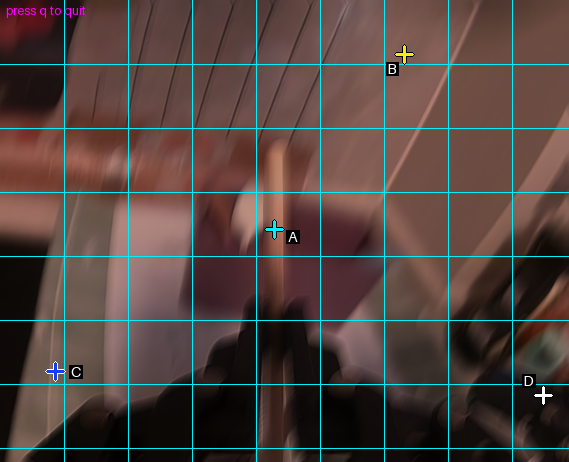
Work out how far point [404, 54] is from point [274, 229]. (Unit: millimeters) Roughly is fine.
384
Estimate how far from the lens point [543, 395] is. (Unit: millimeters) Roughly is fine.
137
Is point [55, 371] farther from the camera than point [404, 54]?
no
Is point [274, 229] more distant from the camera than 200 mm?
no
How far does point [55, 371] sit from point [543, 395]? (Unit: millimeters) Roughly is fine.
328
